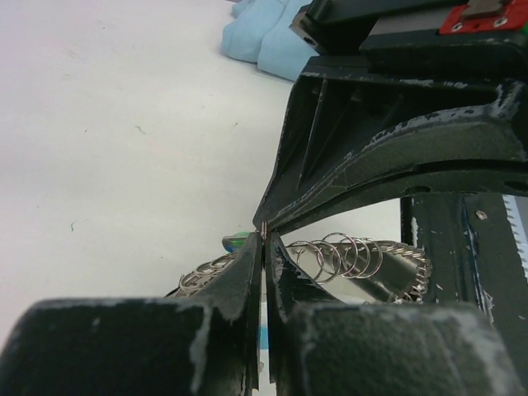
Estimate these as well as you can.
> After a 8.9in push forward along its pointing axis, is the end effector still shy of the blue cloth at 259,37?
yep
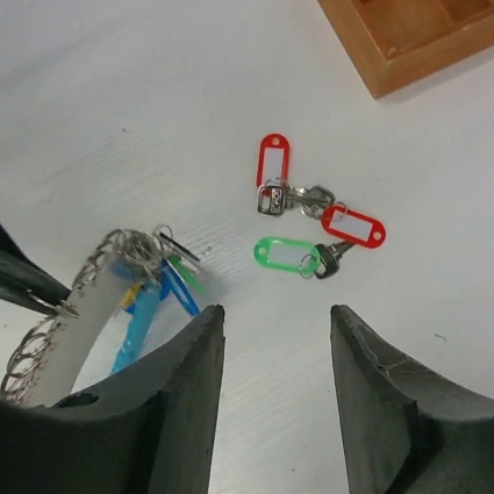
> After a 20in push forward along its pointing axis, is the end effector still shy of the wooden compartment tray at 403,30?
nope
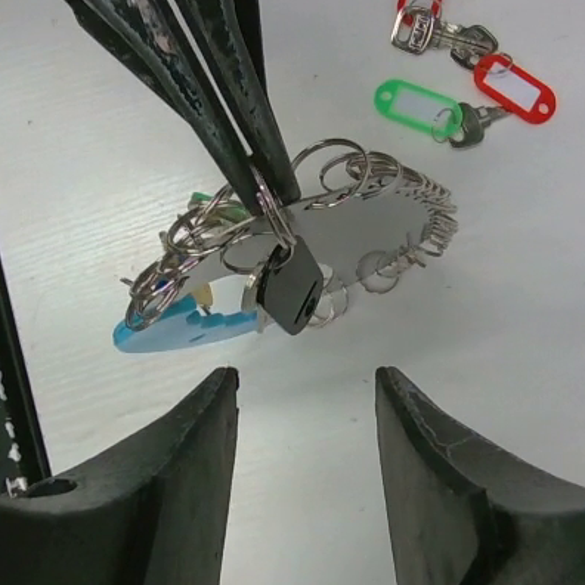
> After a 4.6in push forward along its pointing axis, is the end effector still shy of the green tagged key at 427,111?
yep
